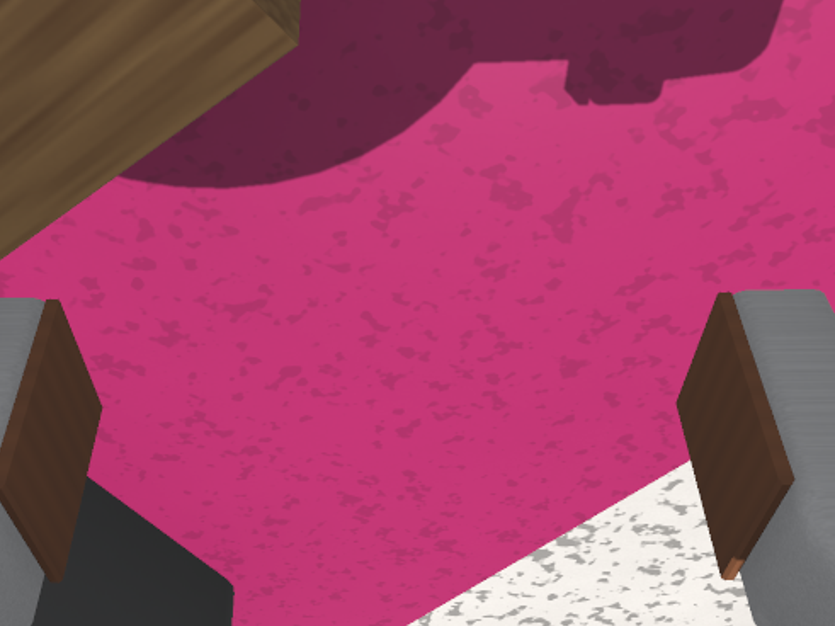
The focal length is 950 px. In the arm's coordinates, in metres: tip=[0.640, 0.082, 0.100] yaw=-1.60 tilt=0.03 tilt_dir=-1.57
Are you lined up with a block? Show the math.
Block: at (17, 41)
Going straight down, the gripper lands at: (375, 92)
Error right in the image ≈ -0.038 m
Error up in the image ≈ 0.026 m
Image right, in the arm's axes = (cos(yaw), sin(yaw)) = (cos(-1.60), sin(-1.60)) = (-0.029, -1.000)
Image up, in the arm's axes = (-sin(yaw), cos(yaw)) = (1.000, -0.029)
Move = error right · image right + error up · image up = -0.038 · (-0.029, -1.000) + 0.026 · (1.000, -0.029) = (0.027, 0.037) m
New position = tip + move = (0.640, 0.082) + (0.027, 0.037) = (0.667, 0.119) m
Distance to move = √(0.027² + 0.037²) = 0.046 m
Lined up (within 0.02 m)? 0.046 ≥ 0.02, so no
